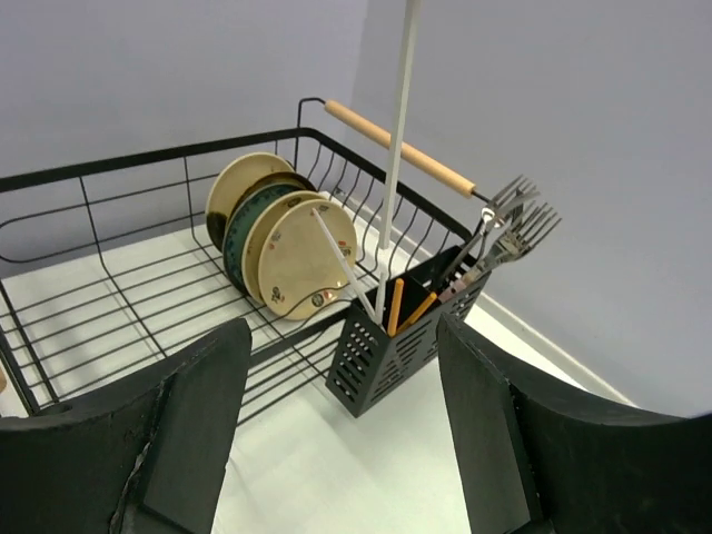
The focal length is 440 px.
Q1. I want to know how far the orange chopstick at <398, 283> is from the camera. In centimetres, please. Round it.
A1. Close to 36cm.

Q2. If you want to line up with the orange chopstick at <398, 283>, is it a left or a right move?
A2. From what I can see, right.

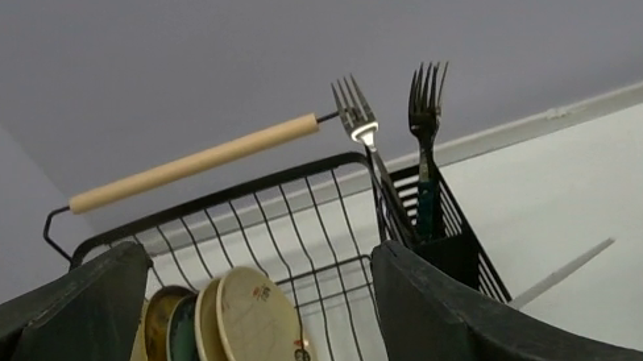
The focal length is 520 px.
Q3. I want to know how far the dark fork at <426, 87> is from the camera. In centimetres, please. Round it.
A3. Close to 41cm.

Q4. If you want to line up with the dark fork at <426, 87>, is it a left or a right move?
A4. From what I can see, right.

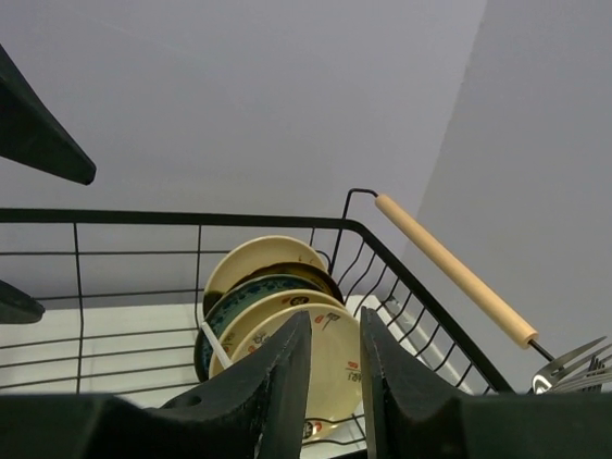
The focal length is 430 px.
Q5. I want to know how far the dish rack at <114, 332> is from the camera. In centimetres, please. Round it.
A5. Close to 49cm.

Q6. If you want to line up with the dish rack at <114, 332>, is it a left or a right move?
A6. From what I can see, left.

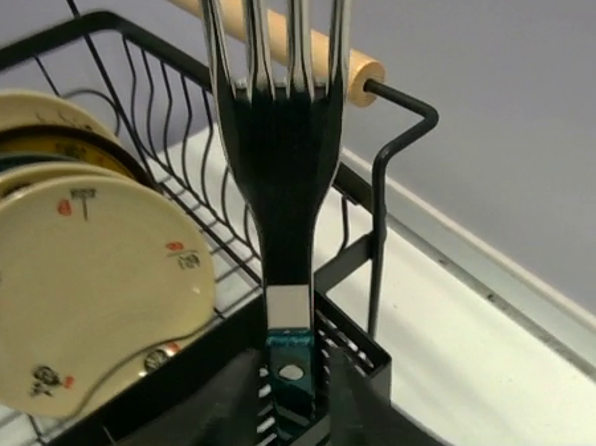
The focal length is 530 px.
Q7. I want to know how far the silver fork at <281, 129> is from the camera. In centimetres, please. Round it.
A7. Close to 12cm.

